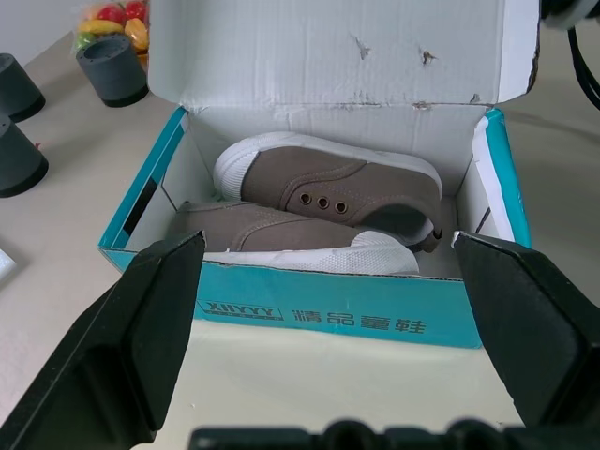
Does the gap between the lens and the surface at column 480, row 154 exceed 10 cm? yes
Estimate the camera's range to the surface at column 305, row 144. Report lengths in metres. About 0.246 m.
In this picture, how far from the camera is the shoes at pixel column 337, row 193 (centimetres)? Estimated at 23.0 cm.
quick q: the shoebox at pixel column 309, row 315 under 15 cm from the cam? no
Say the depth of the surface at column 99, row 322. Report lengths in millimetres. Approximately 63 mm.
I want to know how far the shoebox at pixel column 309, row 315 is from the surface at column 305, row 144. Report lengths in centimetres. It's about 11.1 cm.
